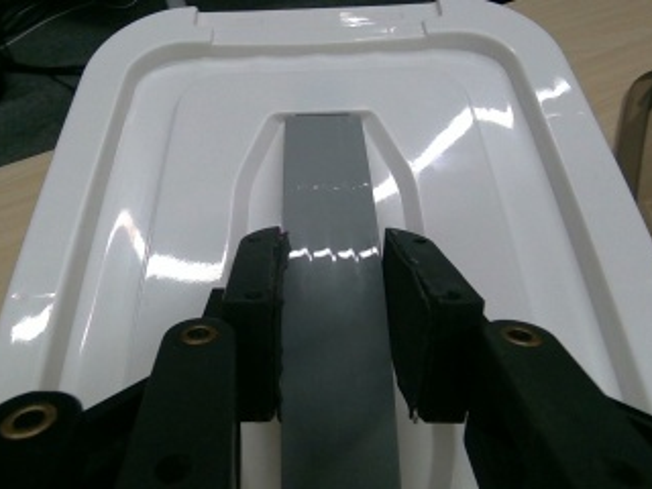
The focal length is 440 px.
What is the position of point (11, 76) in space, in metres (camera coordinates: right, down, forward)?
(-1.071, -0.573, 1.423)

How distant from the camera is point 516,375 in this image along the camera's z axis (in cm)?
6.3

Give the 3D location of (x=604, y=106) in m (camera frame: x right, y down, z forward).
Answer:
(0.265, -0.132, 0.440)

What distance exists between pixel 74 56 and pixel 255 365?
180.0 centimetres

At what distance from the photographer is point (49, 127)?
1.301 m

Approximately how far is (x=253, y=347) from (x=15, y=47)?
196.1 cm

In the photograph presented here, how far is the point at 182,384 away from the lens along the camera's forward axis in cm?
5.9

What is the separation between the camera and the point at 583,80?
0.462m

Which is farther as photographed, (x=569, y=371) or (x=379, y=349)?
(x=379, y=349)

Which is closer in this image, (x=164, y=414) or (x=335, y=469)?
(x=164, y=414)

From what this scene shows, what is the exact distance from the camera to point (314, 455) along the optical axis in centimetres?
8.4

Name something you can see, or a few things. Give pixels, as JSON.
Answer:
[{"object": "grey handle strip", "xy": [331, 174]}]

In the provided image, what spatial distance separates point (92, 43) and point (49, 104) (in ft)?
1.098

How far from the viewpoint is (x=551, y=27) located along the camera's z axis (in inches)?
20.15

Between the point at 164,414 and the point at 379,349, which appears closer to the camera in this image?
the point at 164,414

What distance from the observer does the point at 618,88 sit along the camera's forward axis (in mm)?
455

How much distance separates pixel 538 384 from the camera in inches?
2.44

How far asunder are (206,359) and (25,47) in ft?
6.389
